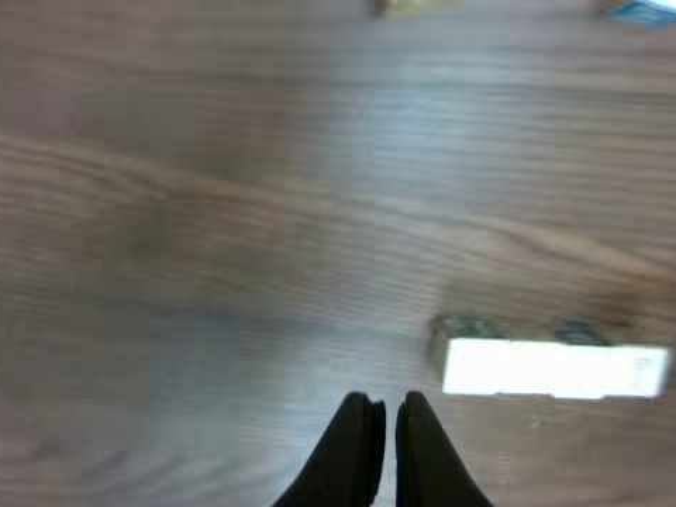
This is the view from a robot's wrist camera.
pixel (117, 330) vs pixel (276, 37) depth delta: 0.03 metres
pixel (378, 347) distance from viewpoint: 0.25 metres
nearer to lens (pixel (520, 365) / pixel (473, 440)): pixel (520, 365)
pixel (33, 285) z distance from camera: 0.24 metres
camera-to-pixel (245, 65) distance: 0.21 metres
